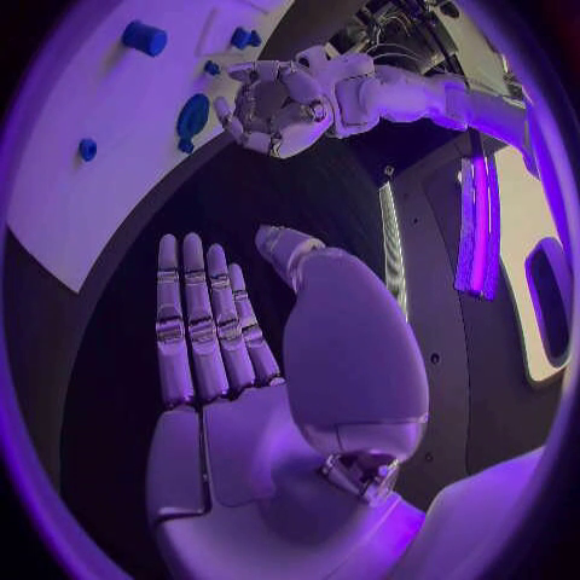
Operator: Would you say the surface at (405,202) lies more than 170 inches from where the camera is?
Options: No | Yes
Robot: No
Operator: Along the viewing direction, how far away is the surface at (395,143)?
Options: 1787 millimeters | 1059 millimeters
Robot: 1787 millimeters
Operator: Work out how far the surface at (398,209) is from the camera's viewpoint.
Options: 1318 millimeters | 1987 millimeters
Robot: 1987 millimeters
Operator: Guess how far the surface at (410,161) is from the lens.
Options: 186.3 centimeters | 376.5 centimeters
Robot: 186.3 centimeters
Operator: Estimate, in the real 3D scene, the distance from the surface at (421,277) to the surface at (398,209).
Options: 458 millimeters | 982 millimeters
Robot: 982 millimeters
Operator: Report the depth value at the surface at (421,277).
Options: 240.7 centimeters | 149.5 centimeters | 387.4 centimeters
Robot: 149.5 centimeters
